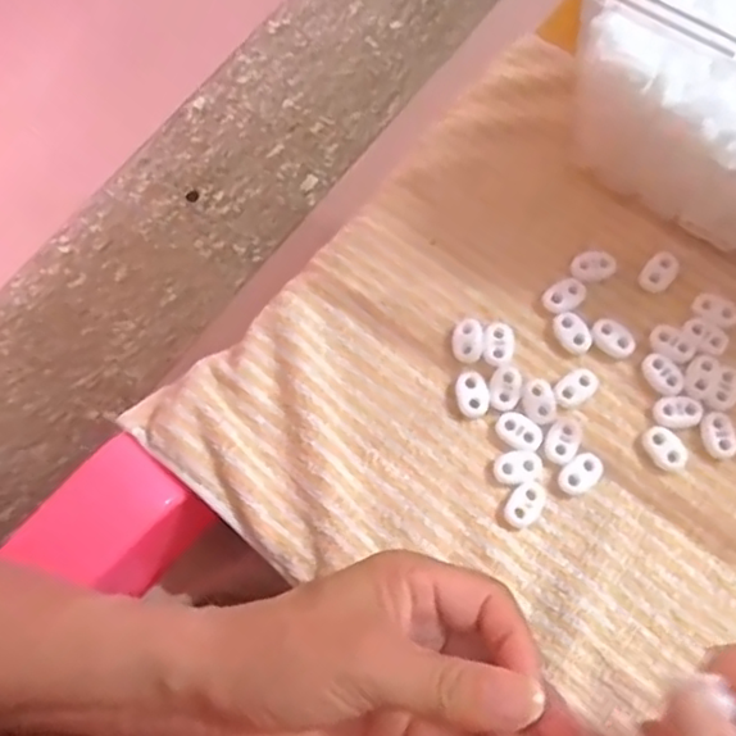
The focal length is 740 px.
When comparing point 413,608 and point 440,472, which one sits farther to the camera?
point 440,472

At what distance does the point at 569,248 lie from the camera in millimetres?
389

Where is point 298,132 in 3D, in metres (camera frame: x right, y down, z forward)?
(-0.095, -0.320, 1.010)

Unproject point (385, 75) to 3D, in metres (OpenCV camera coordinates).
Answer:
(0.024, -0.411, 1.042)

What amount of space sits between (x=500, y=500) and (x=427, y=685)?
0.374ft

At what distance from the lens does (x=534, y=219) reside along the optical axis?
39.7 cm

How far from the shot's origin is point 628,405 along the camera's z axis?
0.359m

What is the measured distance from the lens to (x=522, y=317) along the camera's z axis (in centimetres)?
38.0

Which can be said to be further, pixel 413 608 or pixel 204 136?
pixel 204 136

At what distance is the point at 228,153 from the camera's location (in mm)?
1005

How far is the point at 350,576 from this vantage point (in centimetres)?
29.4

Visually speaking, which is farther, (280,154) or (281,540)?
(280,154)

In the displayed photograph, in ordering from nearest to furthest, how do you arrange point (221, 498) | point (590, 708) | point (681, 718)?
point (681, 718) < point (590, 708) < point (221, 498)

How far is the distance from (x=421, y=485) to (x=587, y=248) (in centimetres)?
15.2

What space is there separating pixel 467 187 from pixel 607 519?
0.186 m

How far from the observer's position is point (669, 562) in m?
0.340

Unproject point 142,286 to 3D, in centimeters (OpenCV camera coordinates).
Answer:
(-28.4, -10.3, 93.8)

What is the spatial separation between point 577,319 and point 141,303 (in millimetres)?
681

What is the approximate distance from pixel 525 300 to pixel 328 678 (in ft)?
0.698

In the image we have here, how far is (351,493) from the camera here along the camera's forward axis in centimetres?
35.2

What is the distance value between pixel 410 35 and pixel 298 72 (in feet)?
0.569

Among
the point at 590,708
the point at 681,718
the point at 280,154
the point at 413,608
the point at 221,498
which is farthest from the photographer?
the point at 280,154

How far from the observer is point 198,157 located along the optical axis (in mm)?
1006
